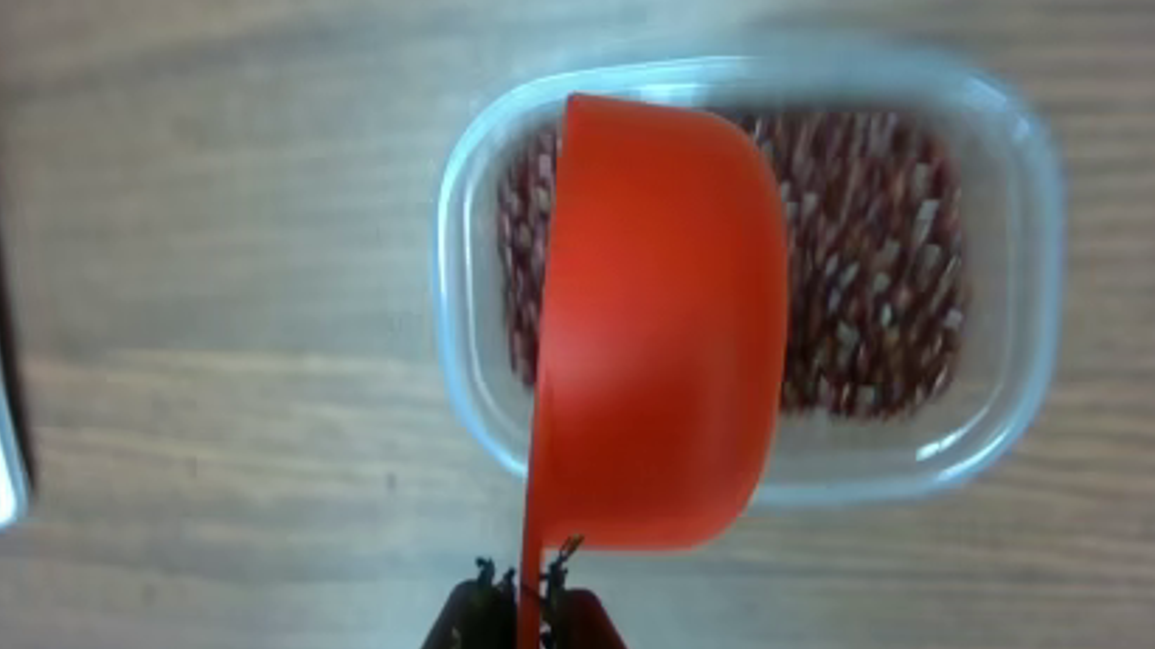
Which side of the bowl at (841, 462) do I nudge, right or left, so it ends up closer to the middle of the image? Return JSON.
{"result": "right"}

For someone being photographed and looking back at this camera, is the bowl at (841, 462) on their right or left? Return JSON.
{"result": "left"}

